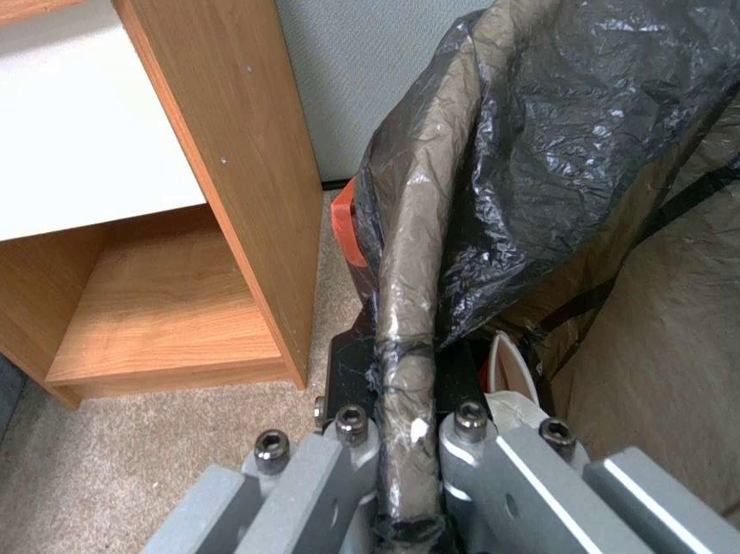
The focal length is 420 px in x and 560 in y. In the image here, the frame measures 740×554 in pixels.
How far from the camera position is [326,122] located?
705mm

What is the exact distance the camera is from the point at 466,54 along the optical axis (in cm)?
12.6

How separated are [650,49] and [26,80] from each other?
0.378 metres

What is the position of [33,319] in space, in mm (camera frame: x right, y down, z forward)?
(-471, 45, 563)

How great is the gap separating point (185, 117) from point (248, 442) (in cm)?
35.1

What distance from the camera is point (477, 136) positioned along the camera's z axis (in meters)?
0.125

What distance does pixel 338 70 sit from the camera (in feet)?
2.118

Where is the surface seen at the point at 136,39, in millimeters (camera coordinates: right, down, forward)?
(-158, -121, 278)

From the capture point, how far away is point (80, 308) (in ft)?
2.078

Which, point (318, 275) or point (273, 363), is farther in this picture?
point (318, 275)

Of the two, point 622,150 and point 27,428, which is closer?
point 622,150

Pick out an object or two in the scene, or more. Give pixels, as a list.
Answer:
- red scrap [346, 227]

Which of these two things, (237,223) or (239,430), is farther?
(239,430)

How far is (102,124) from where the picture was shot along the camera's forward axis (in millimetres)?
319

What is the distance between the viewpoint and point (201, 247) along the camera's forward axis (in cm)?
65.8

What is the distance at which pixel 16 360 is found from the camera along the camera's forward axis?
541mm

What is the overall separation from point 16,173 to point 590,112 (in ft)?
1.435

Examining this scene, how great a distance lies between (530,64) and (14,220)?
47.1 centimetres
